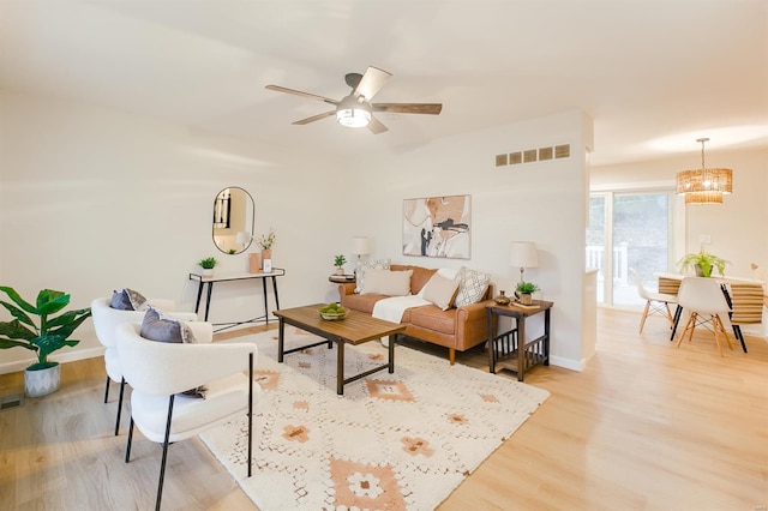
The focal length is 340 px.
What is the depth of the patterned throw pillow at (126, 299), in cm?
245.3
